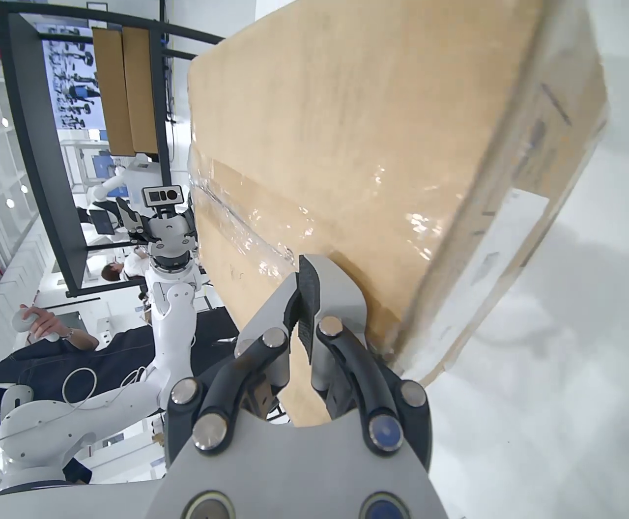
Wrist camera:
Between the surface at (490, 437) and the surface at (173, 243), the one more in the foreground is the surface at (490, 437).
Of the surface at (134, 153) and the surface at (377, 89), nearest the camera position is the surface at (377, 89).
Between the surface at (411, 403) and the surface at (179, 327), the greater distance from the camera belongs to the surface at (179, 327).
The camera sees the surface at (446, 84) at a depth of 61 mm.
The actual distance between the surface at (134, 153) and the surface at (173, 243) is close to 446 mm.
